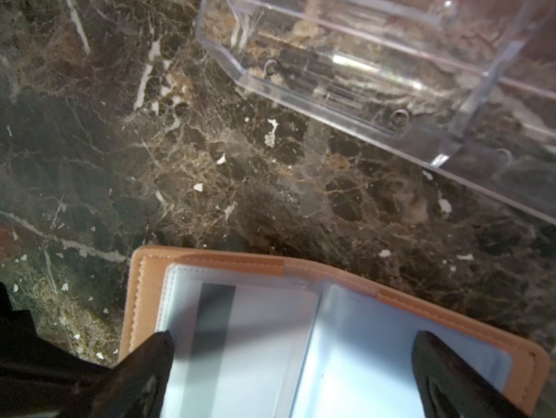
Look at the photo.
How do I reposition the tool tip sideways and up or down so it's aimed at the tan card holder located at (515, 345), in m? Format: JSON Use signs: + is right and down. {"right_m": 0.084, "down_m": -0.002}
